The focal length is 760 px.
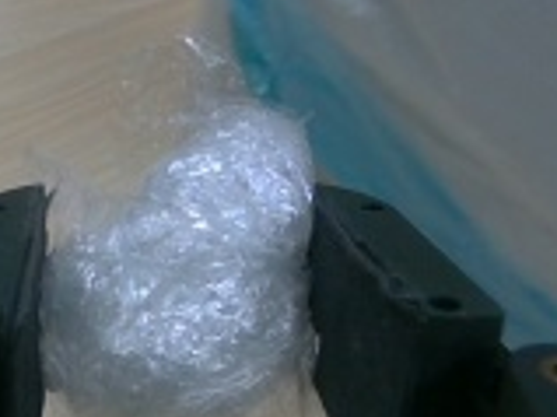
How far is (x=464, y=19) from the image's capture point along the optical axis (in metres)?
0.165

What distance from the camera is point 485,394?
81mm

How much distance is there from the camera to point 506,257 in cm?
20.5

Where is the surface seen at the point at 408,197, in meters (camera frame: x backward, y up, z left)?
(-0.205, 0.003, -0.032)

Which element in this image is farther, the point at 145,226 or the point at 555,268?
the point at 555,268

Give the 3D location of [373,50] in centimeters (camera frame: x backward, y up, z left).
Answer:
(-18.0, 3.6, -2.0)

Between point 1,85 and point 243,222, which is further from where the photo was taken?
point 1,85

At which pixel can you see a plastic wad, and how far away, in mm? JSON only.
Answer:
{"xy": [169, 275], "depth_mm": 105}

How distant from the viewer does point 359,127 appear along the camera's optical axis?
197 millimetres

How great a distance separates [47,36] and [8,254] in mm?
351

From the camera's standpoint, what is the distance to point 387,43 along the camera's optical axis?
0.177m

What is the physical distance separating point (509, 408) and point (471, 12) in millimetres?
107

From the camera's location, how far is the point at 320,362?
10.6 centimetres

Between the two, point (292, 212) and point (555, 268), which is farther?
point (555, 268)

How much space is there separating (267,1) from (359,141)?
42mm

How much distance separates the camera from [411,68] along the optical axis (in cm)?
17.7

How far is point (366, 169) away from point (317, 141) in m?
0.014

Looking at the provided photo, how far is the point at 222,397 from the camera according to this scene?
0.101 meters
